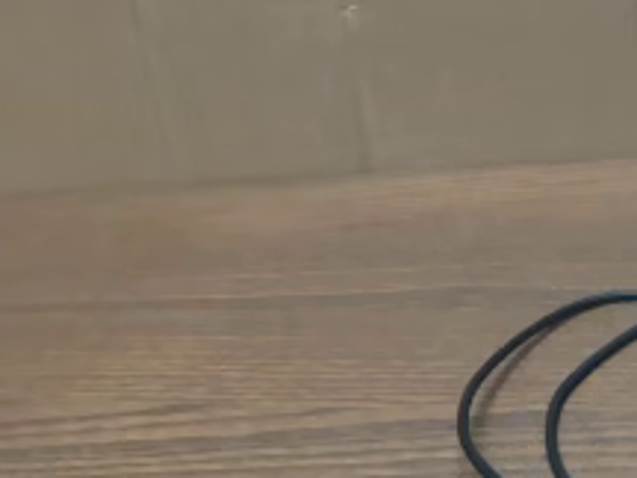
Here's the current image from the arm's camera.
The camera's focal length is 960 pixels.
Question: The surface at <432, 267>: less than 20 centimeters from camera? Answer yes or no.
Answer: no

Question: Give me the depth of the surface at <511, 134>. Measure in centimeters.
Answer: 62 centimeters

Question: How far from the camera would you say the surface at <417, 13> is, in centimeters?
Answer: 60 centimeters

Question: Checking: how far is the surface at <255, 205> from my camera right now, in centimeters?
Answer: 64 centimeters

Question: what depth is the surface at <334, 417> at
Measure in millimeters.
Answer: 421 millimeters

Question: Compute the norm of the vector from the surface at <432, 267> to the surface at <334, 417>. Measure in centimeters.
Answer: 13 centimeters

